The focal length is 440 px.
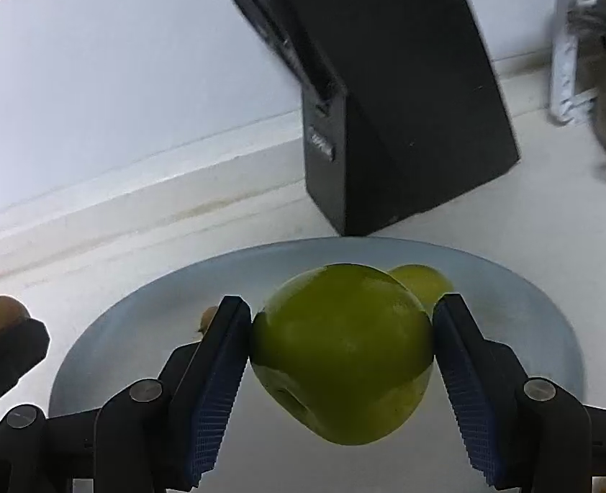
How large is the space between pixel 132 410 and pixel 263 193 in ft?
1.123

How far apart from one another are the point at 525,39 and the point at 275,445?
1.416 ft

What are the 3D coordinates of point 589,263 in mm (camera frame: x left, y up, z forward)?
(-197, -18, 263)

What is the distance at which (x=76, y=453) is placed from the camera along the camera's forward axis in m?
0.071

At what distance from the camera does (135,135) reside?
0.362m

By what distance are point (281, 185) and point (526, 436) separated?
35.6cm

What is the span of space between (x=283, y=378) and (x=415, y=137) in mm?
230

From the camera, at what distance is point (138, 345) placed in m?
0.290

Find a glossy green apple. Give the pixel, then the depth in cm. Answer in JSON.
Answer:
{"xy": [343, 352], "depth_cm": 10.2}

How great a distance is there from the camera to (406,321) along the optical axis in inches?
4.24

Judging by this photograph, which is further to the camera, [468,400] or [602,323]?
[602,323]

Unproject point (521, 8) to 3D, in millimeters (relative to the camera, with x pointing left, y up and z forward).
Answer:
(-218, 234, 358)

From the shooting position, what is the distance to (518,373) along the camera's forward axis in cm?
8.3

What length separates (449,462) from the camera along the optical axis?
194 mm

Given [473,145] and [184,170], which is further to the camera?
[184,170]

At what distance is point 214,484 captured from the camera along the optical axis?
0.692 feet

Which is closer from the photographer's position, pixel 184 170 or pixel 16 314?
pixel 16 314

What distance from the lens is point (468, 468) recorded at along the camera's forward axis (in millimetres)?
188
